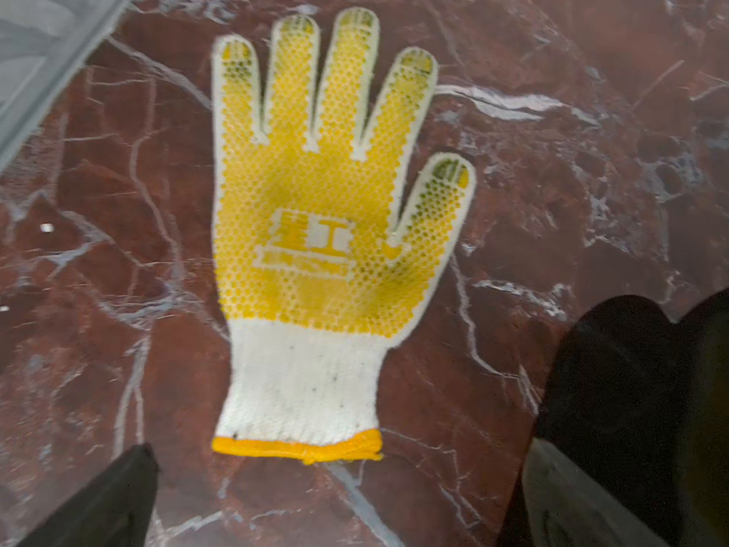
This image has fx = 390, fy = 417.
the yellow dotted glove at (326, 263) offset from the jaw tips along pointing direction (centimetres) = 11.2
